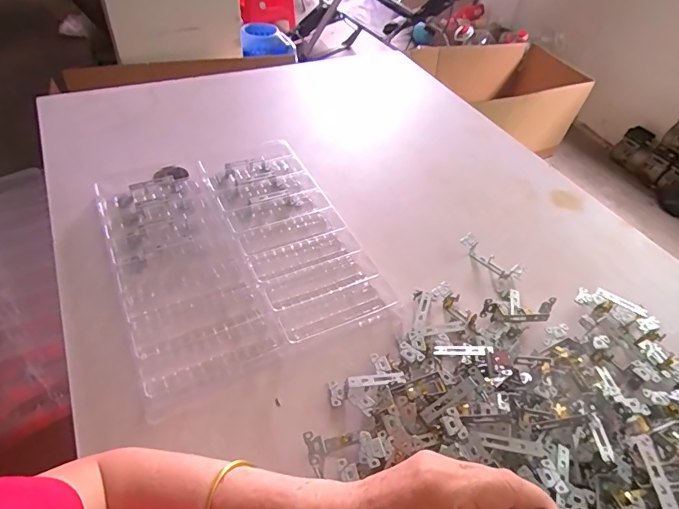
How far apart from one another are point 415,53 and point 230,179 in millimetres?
2056

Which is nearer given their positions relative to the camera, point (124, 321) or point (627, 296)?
point (124, 321)

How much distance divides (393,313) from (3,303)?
0.607 meters

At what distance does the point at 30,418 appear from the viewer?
2.223ft

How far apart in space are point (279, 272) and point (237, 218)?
0.488 feet

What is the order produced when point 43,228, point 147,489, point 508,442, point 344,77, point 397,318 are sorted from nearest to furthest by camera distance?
point 147,489 → point 508,442 → point 397,318 → point 43,228 → point 344,77

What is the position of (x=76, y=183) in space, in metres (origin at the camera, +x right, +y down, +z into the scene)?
(-0.481, -0.130, 0.796)

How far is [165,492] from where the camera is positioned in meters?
0.332

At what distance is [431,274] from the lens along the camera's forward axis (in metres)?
0.691

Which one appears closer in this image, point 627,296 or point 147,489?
point 147,489

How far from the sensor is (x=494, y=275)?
68.7cm

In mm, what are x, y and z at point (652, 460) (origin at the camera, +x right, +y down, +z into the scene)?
(325, 214, 459)

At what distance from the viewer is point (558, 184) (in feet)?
2.799

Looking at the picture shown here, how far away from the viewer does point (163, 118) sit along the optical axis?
95.7 centimetres

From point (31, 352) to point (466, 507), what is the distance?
0.612 meters

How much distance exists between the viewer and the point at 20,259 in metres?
0.740

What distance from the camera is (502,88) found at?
2620 mm

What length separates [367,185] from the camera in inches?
33.75

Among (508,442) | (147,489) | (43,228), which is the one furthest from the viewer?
(43,228)

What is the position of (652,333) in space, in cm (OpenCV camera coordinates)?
(43.4, 10.9, 61.2)

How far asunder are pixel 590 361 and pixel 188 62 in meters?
1.978

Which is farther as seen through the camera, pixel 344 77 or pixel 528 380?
pixel 344 77

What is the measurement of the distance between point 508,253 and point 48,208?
2.675 feet
